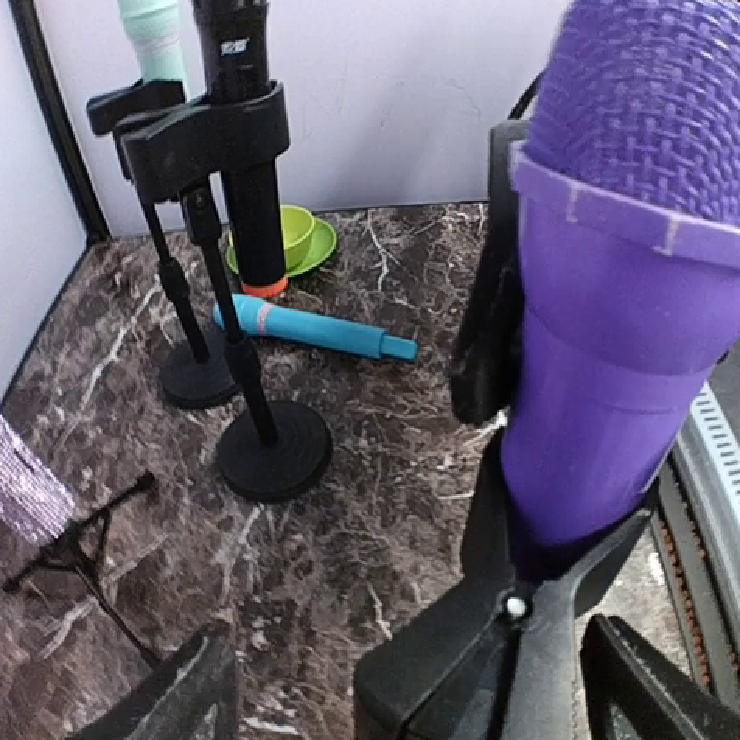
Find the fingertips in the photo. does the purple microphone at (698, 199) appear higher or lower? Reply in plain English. The purple microphone at (698, 199) is higher in the photo.
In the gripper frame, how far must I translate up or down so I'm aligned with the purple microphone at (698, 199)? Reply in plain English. The vertical component of the purple microphone at (698, 199)'s offset from the gripper axis, in the wrist image, is 82 mm up.
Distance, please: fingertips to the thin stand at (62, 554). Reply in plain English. Right now, the thin stand at (62, 554) is 369 mm from the gripper tips.
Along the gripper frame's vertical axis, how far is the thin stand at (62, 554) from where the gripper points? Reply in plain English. In gripper coordinates, the vertical correction needed to align with the thin stand at (62, 554) is 179 mm down.
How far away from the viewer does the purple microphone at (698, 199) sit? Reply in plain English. The picture puts the purple microphone at (698, 199) at a depth of 68 mm.
